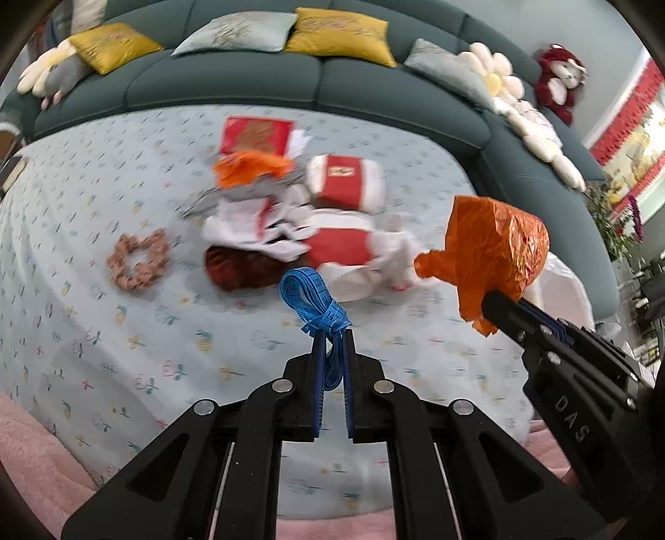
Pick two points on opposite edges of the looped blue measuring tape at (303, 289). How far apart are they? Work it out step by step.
Actual span ≈ 2.2 cm
Opposite edges: (306, 332), (345, 314)
Span in the image = sqrt((345 - 306)^2 + (332 - 314)^2) = 43 px
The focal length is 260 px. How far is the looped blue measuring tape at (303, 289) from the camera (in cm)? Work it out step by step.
Depth = focal length * actual span / span in the image = 260 * 2.2 / 43 = 13.3 cm
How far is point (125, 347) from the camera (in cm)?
16.9
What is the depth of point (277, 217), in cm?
23.0
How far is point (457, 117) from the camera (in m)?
0.755
